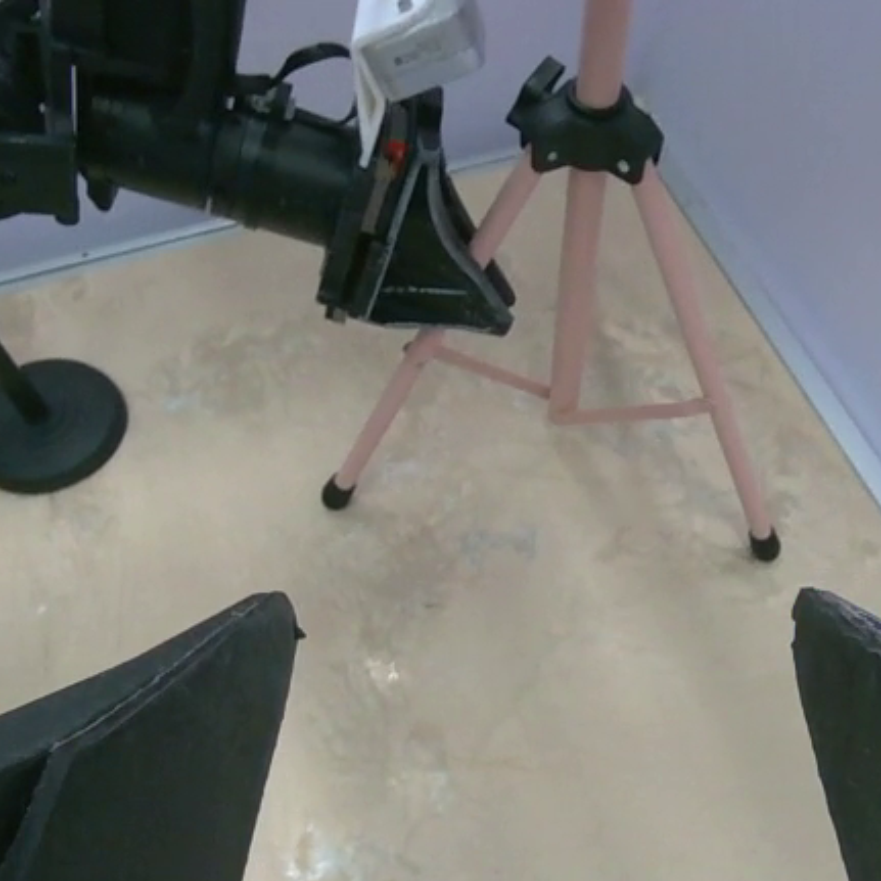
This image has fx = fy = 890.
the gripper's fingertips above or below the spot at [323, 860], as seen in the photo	above
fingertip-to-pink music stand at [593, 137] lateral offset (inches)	0.9 to the right
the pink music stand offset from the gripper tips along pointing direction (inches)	12.2
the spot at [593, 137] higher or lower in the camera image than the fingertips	higher
